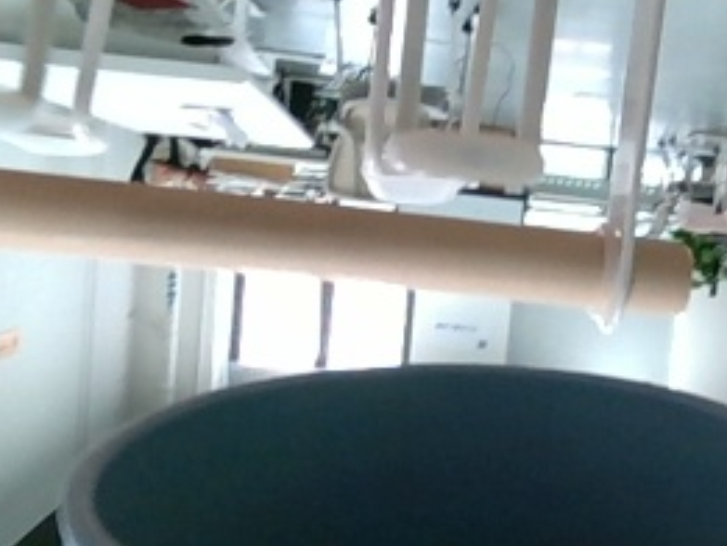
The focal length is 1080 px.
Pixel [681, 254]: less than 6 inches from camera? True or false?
false
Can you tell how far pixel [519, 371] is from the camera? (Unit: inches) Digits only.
5.1
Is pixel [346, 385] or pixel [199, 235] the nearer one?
pixel [346, 385]
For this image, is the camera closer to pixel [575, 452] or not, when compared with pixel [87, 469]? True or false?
false
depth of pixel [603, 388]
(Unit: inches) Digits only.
4.9
